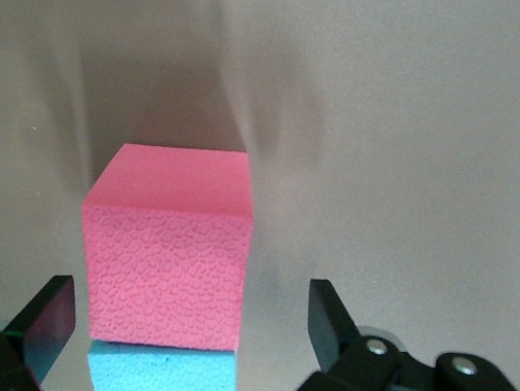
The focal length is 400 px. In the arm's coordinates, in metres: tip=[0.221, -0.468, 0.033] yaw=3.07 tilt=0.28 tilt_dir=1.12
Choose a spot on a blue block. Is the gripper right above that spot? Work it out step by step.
Blue block: pixel (119, 367)
Spot straight below the gripper: (193, 299)
Error right in the image ~ -0.024 m
Error up in the image ~ -0.015 m
Image right, in the arm's axes = (cos(yaw), sin(yaw)) = (cos(3.07), sin(3.07)) = (-0.997, 0.072)
Image up, in the arm's axes = (-sin(yaw), cos(yaw)) = (-0.072, -0.997)
Move = error right * image right + error up * image up = -0.024 * (-0.997, 0.072) + (-0.015) * (-0.072, -0.997) = (0.025, 0.013) m
Target = tip + move = (0.221, -0.468) + (0.025, 0.013) = (0.246, -0.455) m
Distance to move = sqrt(0.025**2 + 0.013**2) = 0.028 m
Lined up (within 0.02 m)? 0.028 >= 0.02, so no
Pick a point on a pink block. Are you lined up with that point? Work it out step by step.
Pink block: pixel (168, 216)
Spot straight below the gripper: (193, 299)
Error right in the image ~ -0.003 m
Error up in the image ~ 0.050 m
Image right, in the arm's axes = (cos(yaw), sin(yaw)) = (cos(3.07), sin(3.07)) = (-0.997, 0.072)
Image up, in the arm's axes = (-sin(yaw), cos(yaw)) = (-0.072, -0.997)
Move = error right * image right + error up * image up = -0.003 * (-0.997, 0.072) + 0.050 * (-0.072, -0.997) = (-0.001, -0.050) m
Target = tip + move = (0.221, -0.468) + (-0.001, -0.050) = (0.220, -0.518) m
Distance to move = sqrt((-0.001)**2 + (-0.050)**2) = 0.050 m
Lined up (within 0.02 m)? 0.050 >= 0.02, so no
